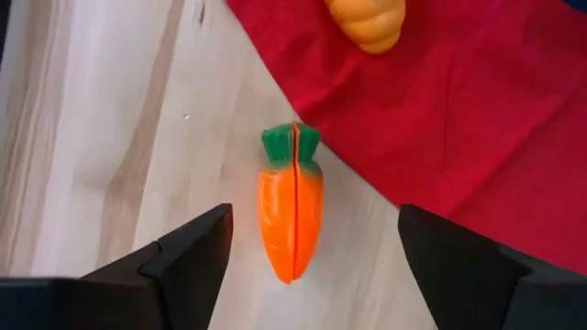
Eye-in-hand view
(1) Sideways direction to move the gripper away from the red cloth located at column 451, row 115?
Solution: left
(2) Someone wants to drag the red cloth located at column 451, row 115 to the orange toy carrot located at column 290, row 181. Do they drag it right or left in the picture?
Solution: left
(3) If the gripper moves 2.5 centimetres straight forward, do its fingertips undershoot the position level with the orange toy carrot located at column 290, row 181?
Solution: yes
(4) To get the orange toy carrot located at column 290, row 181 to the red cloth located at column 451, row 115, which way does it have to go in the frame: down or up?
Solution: up
